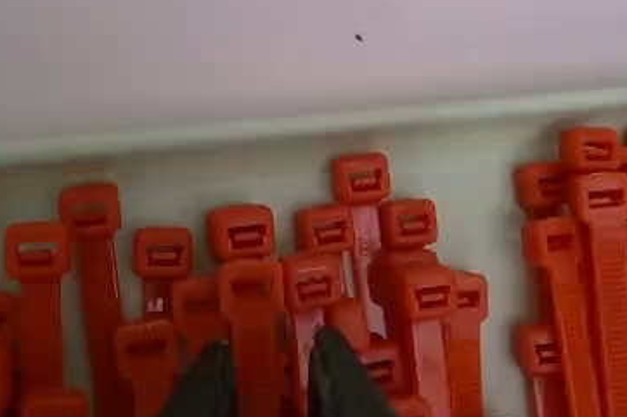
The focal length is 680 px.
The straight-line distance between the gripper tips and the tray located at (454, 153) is five centimetres.
